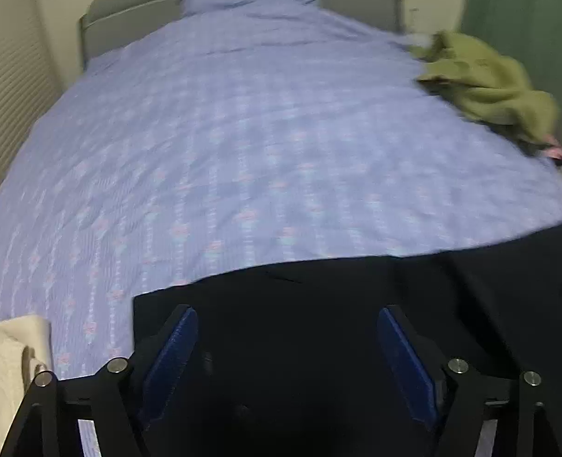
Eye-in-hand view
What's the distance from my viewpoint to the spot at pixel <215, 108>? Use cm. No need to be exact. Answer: 58 cm
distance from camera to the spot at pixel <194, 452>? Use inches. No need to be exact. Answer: 8 in
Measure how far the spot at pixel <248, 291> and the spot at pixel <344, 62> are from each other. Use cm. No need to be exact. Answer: 80 cm
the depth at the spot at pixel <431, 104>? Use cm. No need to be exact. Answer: 64 cm
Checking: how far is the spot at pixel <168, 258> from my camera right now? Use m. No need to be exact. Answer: 0.36 m
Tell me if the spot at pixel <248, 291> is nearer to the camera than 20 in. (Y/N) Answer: Y
